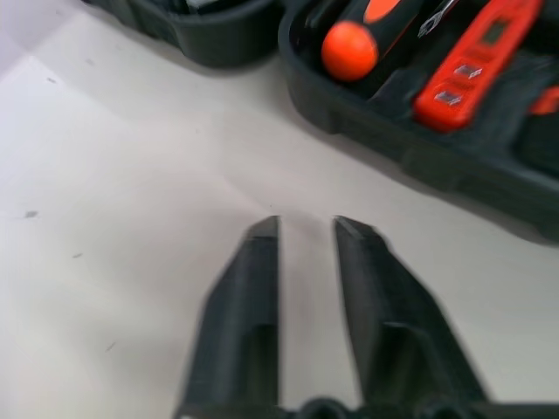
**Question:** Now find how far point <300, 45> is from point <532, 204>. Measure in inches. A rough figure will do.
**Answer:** 4 in.

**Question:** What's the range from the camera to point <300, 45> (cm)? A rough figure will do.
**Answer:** 13 cm.

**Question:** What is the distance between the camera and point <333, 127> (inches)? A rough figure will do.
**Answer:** 5 in.

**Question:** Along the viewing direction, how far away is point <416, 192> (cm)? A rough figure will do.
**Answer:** 12 cm.

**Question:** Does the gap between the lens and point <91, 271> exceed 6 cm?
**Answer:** Yes.

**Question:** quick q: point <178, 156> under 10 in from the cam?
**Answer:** Yes.

